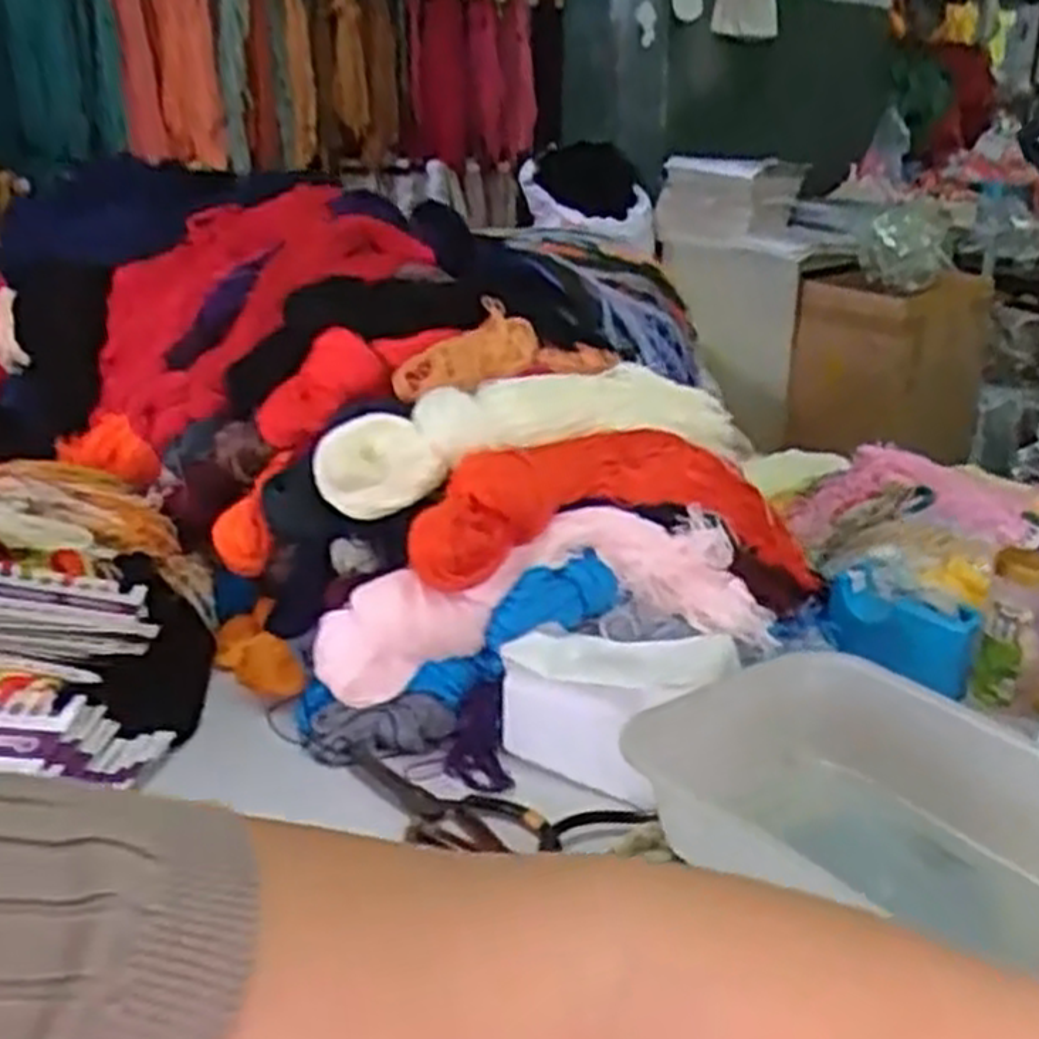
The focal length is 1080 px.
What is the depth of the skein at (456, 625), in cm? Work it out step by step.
Edges: (312, 649), (742, 579)
Physical span ≈ 34.6 cm
Span in the image = √((742 − 312)² + (649 − 579)²) = 436 px
Depth = focal length × physical span ÷ span in the image = 1080 × 34.6 ÷ 436 = 85.7 cm
